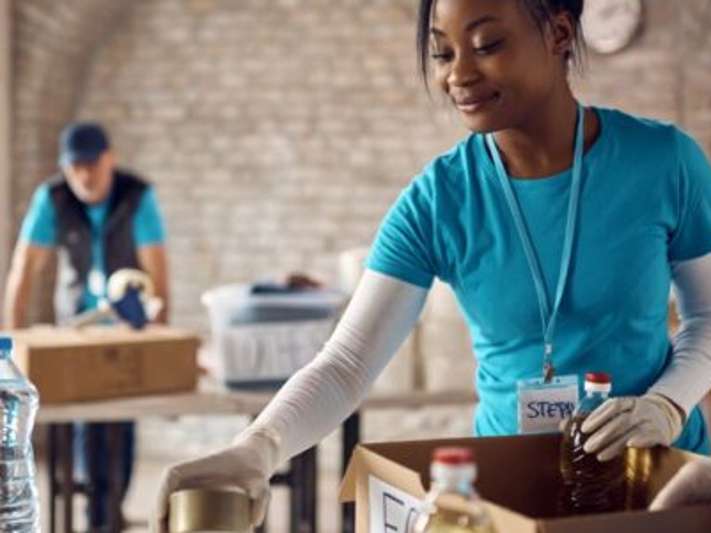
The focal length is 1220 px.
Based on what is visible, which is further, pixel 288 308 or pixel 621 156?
pixel 288 308

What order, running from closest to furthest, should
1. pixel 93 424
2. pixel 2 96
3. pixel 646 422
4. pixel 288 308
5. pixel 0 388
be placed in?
1. pixel 646 422
2. pixel 0 388
3. pixel 288 308
4. pixel 93 424
5. pixel 2 96

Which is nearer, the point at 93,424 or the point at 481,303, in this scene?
the point at 481,303

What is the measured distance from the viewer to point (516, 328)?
1503mm

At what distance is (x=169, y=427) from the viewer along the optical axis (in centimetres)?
594

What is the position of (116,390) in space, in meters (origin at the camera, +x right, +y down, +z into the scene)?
(-0.62, 0.32, 3.12)

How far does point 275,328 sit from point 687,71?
114 inches

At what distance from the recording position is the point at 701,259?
154 centimetres

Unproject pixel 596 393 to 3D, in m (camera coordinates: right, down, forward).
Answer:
(0.26, 0.14, 1.31)

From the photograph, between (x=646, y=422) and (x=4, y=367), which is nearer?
(x=646, y=422)

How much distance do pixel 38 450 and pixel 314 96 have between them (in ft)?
6.83

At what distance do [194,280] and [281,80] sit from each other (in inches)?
41.4

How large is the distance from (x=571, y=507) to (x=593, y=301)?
29 centimetres

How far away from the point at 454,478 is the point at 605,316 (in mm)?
652

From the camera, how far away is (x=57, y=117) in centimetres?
571

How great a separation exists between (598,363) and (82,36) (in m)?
4.64

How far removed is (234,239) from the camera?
19.2 ft

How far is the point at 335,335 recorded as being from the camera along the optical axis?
146cm

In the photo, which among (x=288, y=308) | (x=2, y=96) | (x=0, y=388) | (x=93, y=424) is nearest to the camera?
(x=0, y=388)

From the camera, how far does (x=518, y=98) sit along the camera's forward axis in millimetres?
1443

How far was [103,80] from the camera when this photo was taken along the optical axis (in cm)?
587

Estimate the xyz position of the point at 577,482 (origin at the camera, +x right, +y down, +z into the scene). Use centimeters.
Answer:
(23, 23, 129)

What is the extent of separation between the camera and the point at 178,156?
5.86 m
